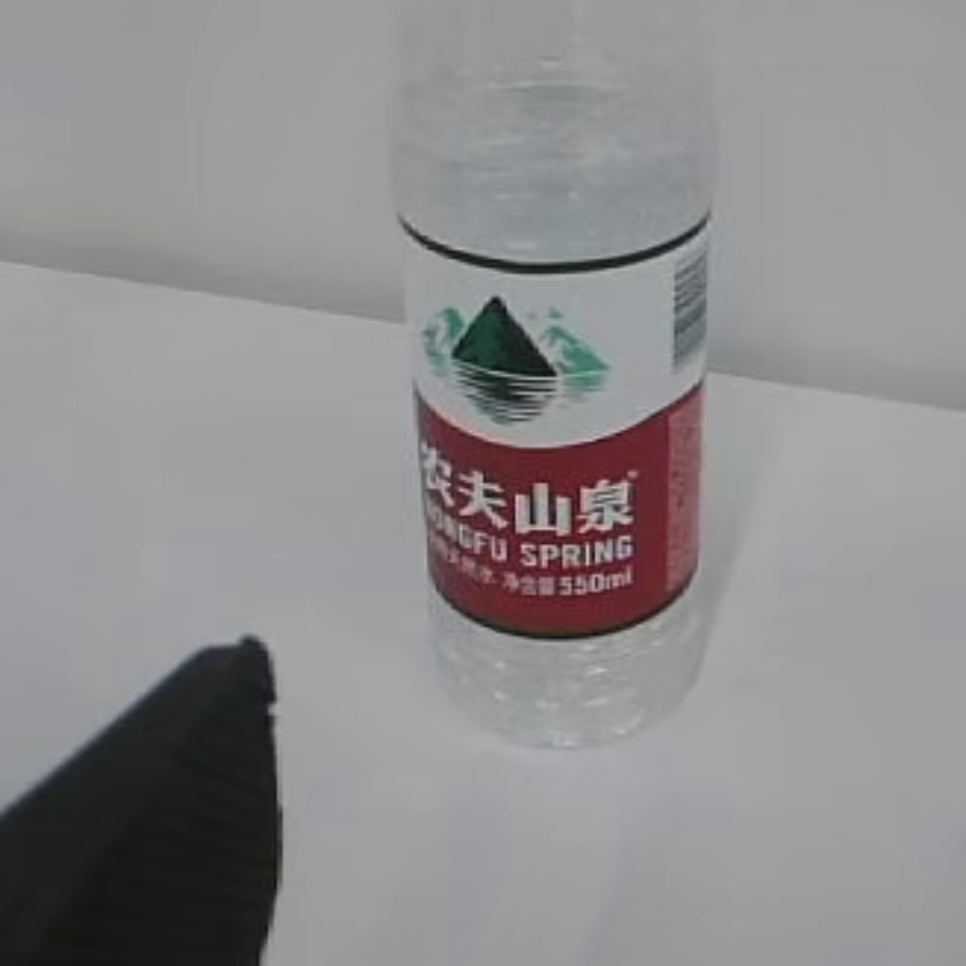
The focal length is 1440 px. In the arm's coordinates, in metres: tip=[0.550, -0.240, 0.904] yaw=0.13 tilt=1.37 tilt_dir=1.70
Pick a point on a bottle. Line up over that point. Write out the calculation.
Bottle: pixel (558, 334)
Going straight down, the gripper lands: below the picture
Gap right in the picture ~ -0.009 m
Gap up in the picture ~ 0.142 m
Picture right, in the arm's axes = (cos(yaw), sin(yaw)) = (cos(0.13), sin(0.13)) = (0.992, 0.130)
Picture up, in the arm's axes = (-sin(yaw), cos(yaw)) = (-0.130, 0.992)
Move = gap right * picture right + gap up * picture up = -0.009 * (0.992, 0.130) + 0.142 * (-0.130, 0.992) = (-0.027, 0.140) m
New position = tip + move = (0.550, -0.240) + (-0.027, 0.140) = (0.523, -0.100) m
Length of the move = sqrt((-0.027)**2 + 0.140**2) = 0.143 m
Already lined up (within 0.02 m)? 0.143 >= 0.02, so no
